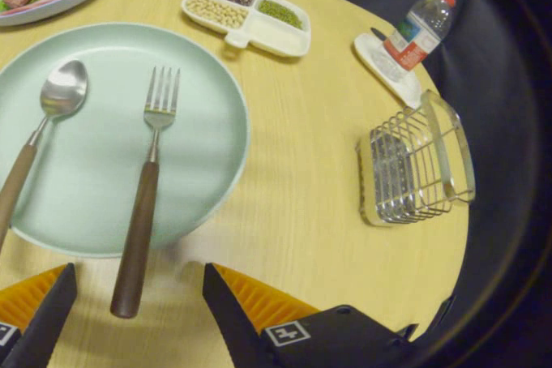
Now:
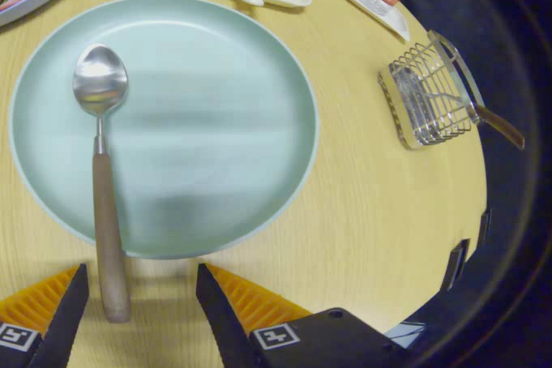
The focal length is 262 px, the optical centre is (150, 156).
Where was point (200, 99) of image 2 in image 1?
[139, 124]
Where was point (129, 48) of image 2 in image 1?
[100, 67]
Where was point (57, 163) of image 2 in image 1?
[3, 147]
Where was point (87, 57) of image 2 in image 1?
[62, 68]
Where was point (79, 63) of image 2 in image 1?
[54, 71]
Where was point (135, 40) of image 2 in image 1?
[110, 62]
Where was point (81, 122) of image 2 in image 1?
[34, 118]
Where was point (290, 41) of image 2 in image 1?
[264, 89]
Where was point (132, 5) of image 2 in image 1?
[120, 30]
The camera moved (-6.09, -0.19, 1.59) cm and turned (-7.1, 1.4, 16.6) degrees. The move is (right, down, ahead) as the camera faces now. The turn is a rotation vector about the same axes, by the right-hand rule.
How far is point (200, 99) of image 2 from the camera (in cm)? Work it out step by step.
Same point in image 1: (139, 124)
Lens distortion: too large to triangulate
Depth ≈ 18.2 cm
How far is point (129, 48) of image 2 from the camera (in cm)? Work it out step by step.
Same point in image 1: (100, 67)
Lens distortion: too large to triangulate
Depth ≈ 19.3 cm
